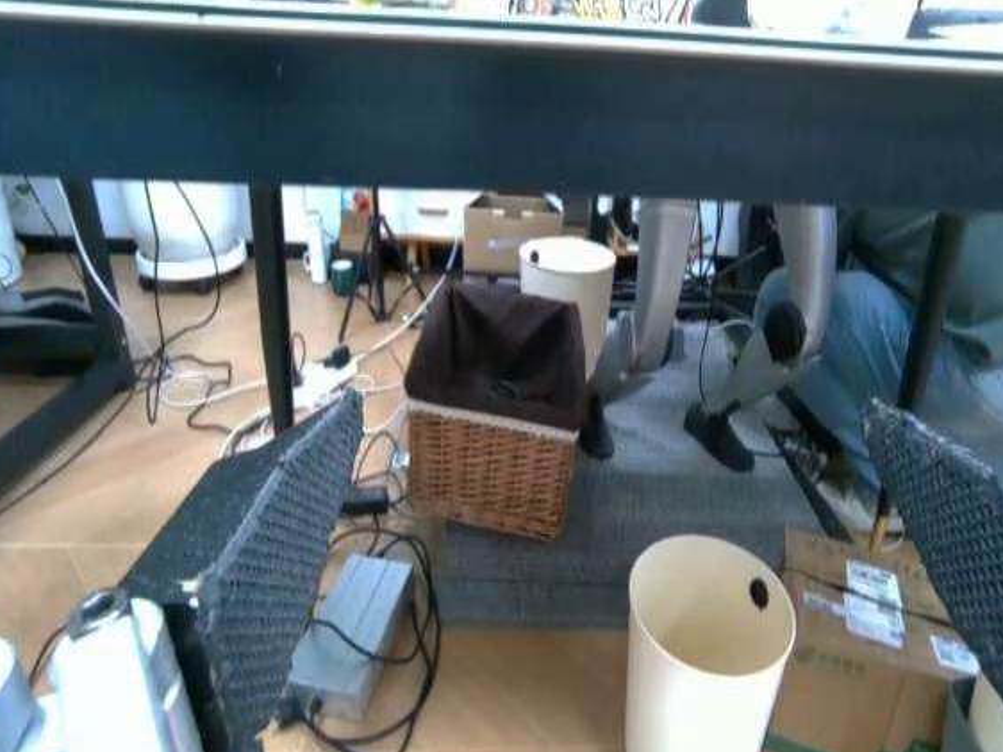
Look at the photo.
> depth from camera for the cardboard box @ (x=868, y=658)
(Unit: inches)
approximately 32.2 inches
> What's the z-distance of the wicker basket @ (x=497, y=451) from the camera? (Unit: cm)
approximately 105.0 centimetres
